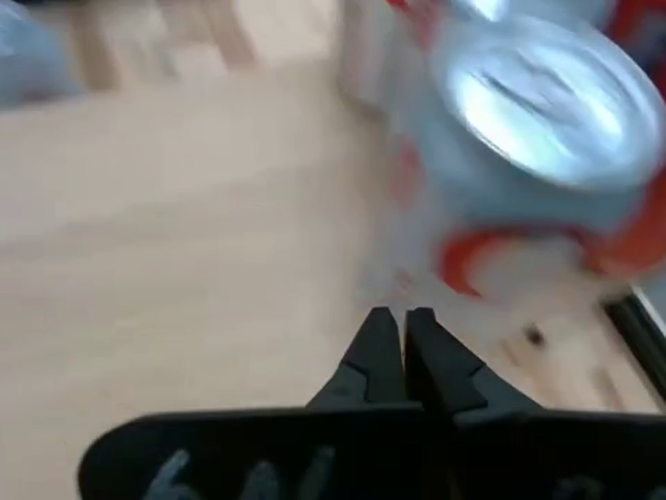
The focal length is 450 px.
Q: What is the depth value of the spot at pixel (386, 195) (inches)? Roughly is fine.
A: ~9 inches
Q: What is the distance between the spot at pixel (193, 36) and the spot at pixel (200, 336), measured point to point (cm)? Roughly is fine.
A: ~40 centimetres
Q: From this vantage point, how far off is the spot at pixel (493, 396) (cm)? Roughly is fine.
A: ~7 centimetres
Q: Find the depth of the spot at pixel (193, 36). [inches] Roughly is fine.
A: ~19 inches
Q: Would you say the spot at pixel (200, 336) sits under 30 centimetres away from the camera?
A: Yes
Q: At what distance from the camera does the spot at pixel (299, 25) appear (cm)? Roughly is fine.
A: ~50 centimetres
